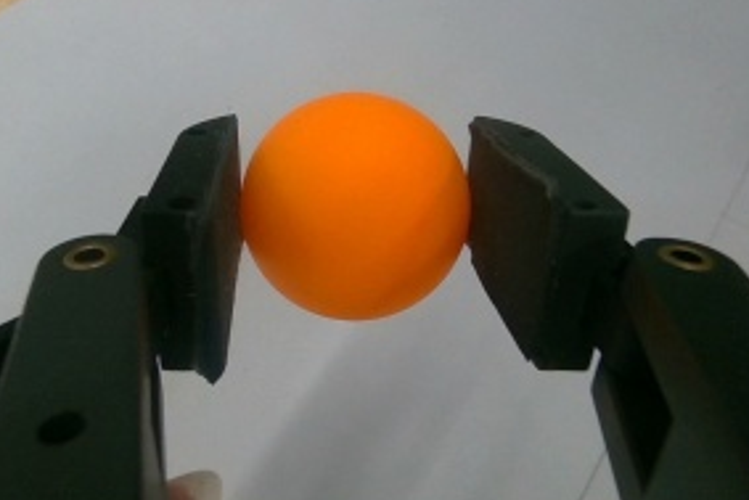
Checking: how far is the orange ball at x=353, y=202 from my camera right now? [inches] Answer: 3.6 inches
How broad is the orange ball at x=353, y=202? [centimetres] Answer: 4.1 centimetres
